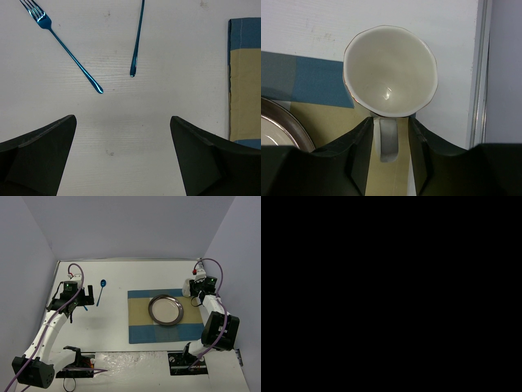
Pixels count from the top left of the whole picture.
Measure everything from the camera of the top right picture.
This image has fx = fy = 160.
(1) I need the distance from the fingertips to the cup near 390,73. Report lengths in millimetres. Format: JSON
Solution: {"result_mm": 49}
